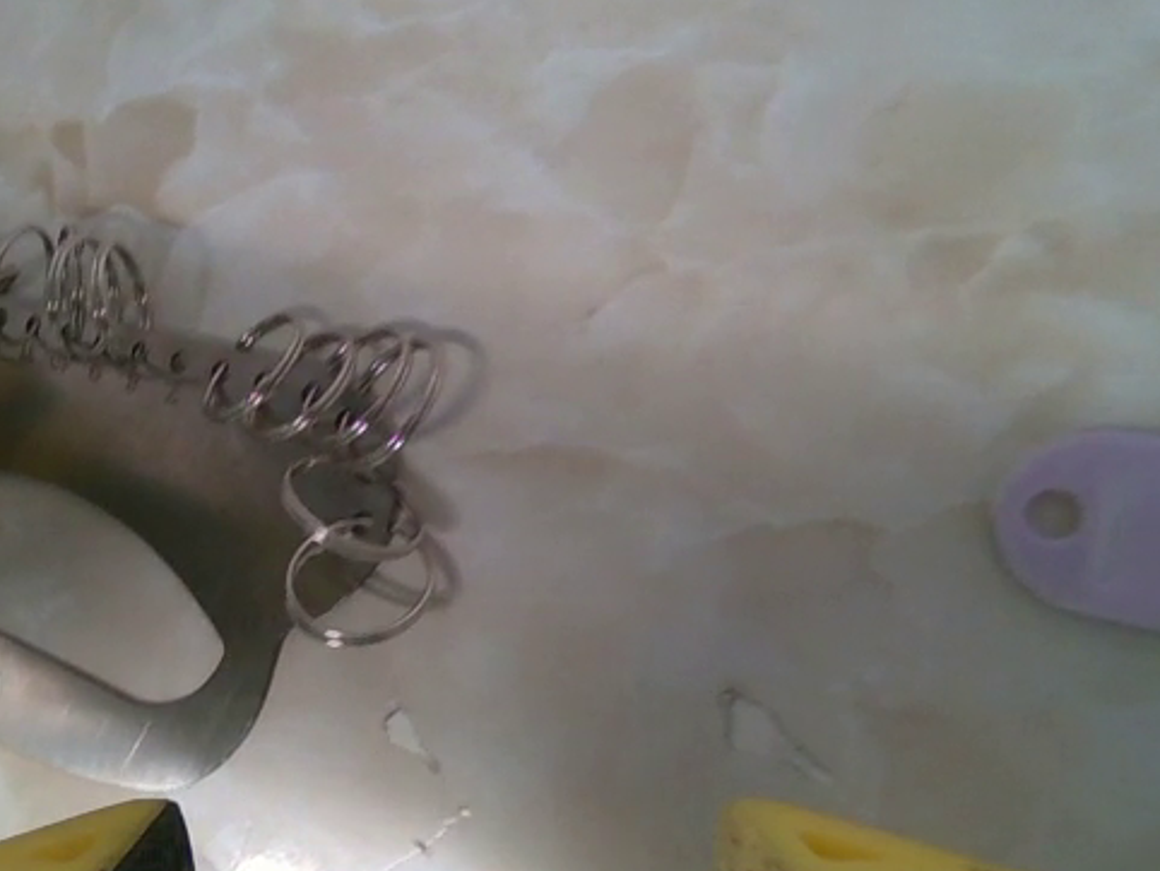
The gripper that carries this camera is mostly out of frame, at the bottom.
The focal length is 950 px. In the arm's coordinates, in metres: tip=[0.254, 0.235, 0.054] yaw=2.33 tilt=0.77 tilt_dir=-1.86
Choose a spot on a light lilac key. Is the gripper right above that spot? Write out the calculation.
Light lilac key: at (1103, 516)
Spot straight below the gripper: (584, 797)
Error right in the image ≈ 0.066 m
Error up in the image ≈ 0.034 m
Image right, in the arm's axes = (cos(yaw), sin(yaw)) = (cos(2.33), sin(2.33)) = (-0.688, 0.725)
Image up, in the arm's axes = (-sin(yaw), cos(yaw)) = (-0.725, -0.688)
Move = error right × image right + error up × image up = 0.066 × (-0.688, 0.725) + 0.034 × (-0.725, -0.688) = (-0.070, 0.024) m
Goal = tip + move = (0.254, 0.235) + (-0.070, 0.024) = (0.184, 0.259) m
Length of the move = √((-0.070)² + 0.024²) = 0.074 m
Lined up (within 0.02 m)? 0.074 ≥ 0.02, so no
